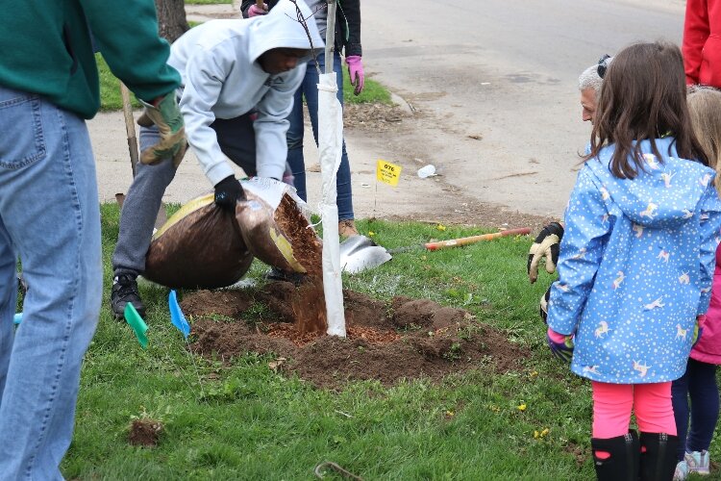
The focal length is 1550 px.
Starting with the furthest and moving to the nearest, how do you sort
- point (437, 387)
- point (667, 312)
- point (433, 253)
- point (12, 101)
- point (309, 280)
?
1. point (433, 253)
2. point (309, 280)
3. point (437, 387)
4. point (667, 312)
5. point (12, 101)

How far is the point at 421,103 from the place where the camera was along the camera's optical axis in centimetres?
1828

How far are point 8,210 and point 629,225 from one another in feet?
5.87

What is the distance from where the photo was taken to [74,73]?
159 inches

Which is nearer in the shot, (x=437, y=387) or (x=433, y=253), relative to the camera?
(x=437, y=387)

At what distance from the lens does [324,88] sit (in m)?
6.32

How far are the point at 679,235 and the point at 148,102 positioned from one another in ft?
5.35

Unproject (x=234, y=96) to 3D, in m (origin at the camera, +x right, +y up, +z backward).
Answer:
(-0.60, 0.68, -7.30)

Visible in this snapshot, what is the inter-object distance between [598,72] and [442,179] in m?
6.95

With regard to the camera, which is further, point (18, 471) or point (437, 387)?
point (437, 387)

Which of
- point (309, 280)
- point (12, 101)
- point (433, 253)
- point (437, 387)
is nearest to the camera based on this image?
point (12, 101)

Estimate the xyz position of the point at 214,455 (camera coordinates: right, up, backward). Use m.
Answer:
(-0.48, -0.71, -5.10)

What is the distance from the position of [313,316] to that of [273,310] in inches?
15.6

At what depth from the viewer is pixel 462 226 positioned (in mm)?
10777

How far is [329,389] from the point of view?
610 cm

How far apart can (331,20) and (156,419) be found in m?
1.84

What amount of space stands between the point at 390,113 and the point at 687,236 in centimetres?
1258

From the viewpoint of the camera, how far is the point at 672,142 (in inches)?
184

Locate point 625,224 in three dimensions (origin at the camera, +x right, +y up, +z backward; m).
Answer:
(0.78, 0.05, -4.55)

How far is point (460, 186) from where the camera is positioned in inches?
511

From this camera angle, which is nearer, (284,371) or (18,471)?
(18,471)

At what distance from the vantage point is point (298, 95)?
9424 millimetres

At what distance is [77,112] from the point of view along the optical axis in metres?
4.06
